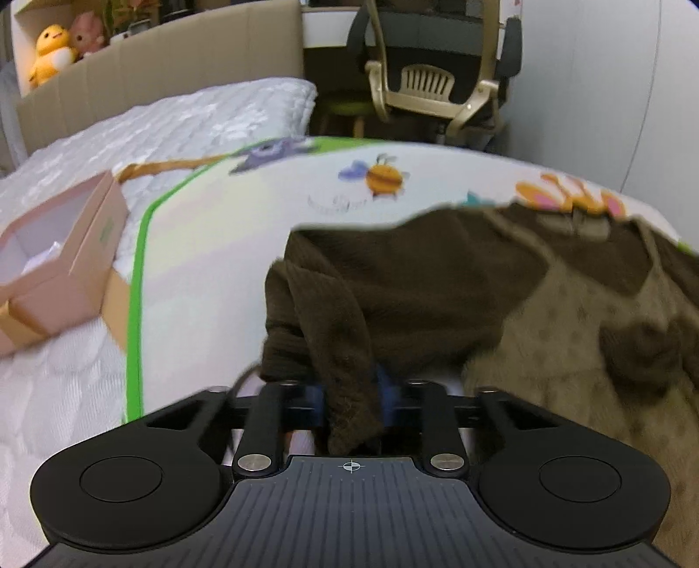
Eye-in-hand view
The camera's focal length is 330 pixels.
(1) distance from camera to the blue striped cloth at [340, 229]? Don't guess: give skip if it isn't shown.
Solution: skip
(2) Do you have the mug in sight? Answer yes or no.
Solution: No
